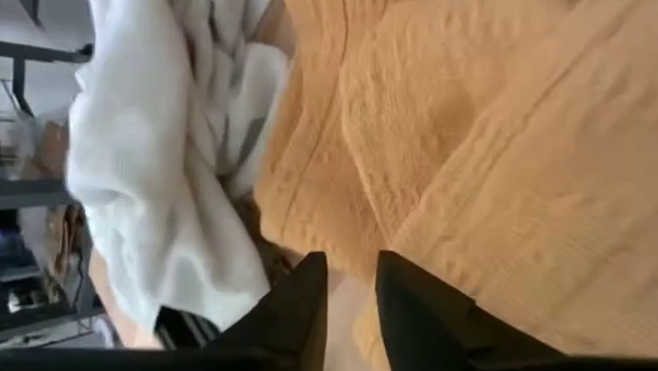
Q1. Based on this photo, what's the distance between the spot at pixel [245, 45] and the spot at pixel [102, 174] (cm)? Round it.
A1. 11

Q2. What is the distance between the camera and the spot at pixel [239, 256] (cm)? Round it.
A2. 23

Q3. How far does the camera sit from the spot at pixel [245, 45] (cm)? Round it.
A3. 24

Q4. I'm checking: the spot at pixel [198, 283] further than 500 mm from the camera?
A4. no

